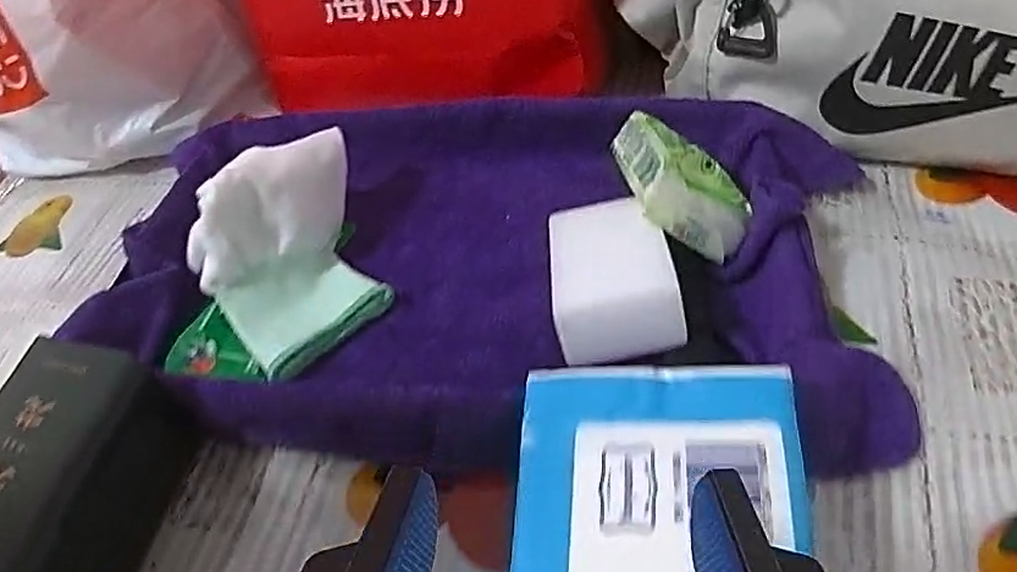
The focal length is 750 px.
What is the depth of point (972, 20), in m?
0.34
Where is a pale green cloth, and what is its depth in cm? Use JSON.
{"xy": [305, 315], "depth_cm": 34.1}
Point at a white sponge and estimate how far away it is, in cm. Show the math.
Location: (611, 279)
Opposite edges: (550, 295), (675, 270)
Size in the image = √((675 − 550)² + (295 − 270)²) = 127 px
Real size ≈ 5.0 cm
Distance from the camera = focal length × real size ÷ size in the image = 750 × 5.0 ÷ 127 = 29.5 cm
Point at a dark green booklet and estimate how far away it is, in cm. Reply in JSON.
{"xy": [49, 493], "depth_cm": 22.1}
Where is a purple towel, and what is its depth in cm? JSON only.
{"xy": [476, 322], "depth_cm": 34.2}
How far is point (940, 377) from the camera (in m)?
0.30
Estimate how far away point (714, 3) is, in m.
0.40
